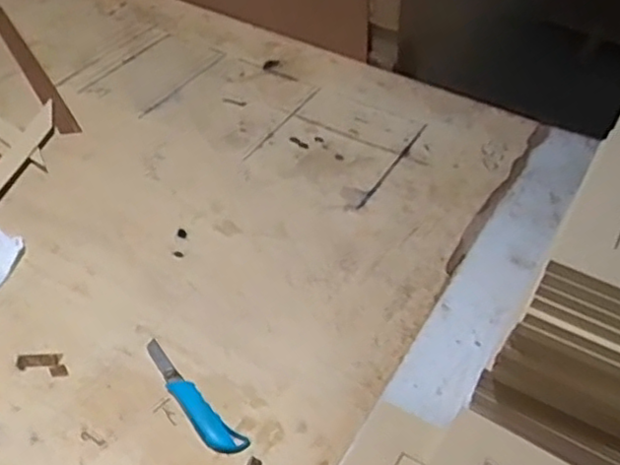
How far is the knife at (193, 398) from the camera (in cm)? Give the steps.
Edges: (147, 345), (245, 450)
Real span parallel to the image plane ≈ 18.8 cm
Span in the image = √((245 - 147)² + (450 - 345)²) = 144 px
Focal length ≈ 660 px
Distance = focal length · real span / span in the image = 660 · 18.8 / 144 = 86.2 cm
